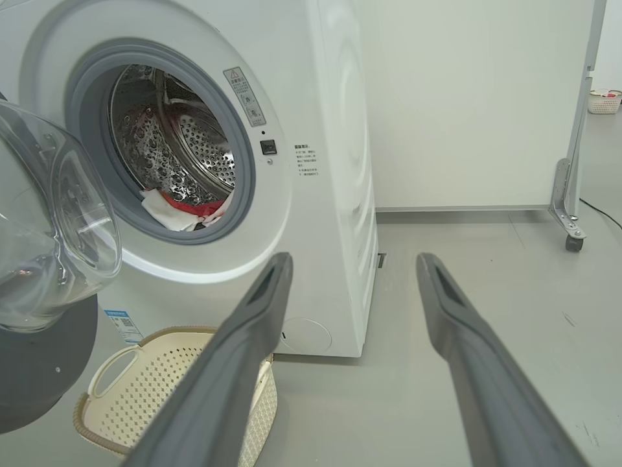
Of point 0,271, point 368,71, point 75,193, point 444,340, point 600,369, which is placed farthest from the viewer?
point 368,71

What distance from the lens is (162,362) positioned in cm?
60.3

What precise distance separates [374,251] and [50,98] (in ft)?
2.268

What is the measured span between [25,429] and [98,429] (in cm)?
28.6

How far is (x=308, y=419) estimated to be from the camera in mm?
534

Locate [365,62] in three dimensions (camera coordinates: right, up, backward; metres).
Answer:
(0.141, 0.445, -0.818)

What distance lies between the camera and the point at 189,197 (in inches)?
24.81

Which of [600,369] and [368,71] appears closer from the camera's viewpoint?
[600,369]

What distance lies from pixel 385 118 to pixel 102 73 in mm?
662

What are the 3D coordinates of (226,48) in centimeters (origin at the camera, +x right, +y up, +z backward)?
(-9.9, 21.7, -38.1)

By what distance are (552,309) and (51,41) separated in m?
0.988

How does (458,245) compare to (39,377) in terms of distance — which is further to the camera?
(458,245)

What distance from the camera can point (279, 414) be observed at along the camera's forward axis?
551 mm

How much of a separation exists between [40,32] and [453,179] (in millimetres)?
932

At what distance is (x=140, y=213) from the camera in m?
0.576

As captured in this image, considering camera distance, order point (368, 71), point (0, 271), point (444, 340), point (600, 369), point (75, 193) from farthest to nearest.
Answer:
point (368, 71) > point (600, 369) > point (75, 193) > point (0, 271) > point (444, 340)

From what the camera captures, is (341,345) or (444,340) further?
(341,345)

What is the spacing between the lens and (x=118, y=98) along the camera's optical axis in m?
0.555

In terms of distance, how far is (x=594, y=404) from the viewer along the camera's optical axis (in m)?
0.466

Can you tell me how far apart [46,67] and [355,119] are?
0.459m

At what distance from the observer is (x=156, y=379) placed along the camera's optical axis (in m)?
0.594

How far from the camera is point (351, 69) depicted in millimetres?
531

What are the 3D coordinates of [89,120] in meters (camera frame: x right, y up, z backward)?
(-0.340, 0.174, -0.515)
